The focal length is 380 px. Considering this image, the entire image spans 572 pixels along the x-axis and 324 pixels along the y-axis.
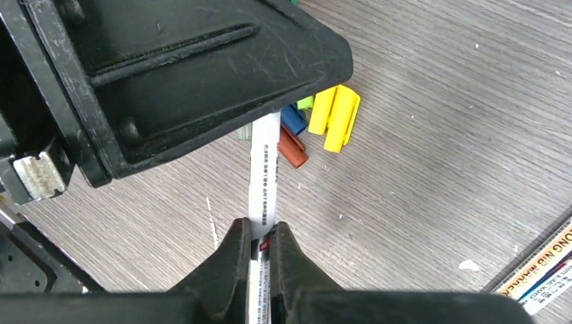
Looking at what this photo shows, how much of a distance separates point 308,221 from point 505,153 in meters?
0.127

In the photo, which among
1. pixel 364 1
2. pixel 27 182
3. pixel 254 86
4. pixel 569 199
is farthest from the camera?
pixel 364 1

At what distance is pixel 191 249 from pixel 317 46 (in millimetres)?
219

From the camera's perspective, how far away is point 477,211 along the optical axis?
0.230 meters

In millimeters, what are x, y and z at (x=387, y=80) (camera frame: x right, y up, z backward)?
(64, 51, -244)

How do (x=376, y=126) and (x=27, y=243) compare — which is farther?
(x=27, y=243)

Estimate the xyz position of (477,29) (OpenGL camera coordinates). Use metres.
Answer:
(0.111, 0.077, -0.229)

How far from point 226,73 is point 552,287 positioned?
0.214 metres

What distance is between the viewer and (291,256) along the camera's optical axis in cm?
10.2

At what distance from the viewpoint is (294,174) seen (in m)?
0.264

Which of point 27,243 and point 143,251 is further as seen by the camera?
point 27,243

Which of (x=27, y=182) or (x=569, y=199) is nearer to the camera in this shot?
(x=27, y=182)

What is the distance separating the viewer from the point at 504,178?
0.740 ft

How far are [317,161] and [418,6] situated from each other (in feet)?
0.371

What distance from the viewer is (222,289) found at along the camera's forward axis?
3.06 inches

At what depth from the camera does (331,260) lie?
0.258 meters

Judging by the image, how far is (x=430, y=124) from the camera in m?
0.237

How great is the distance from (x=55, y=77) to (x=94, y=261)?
11.47 inches

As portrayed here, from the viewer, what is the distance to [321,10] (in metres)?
0.256

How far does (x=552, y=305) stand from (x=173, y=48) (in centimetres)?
24.6

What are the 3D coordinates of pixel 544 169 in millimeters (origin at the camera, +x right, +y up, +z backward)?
(146, -4, -220)

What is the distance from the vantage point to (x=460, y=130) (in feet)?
0.762

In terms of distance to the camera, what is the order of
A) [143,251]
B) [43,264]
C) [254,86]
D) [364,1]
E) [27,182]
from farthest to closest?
[43,264]
[143,251]
[364,1]
[254,86]
[27,182]
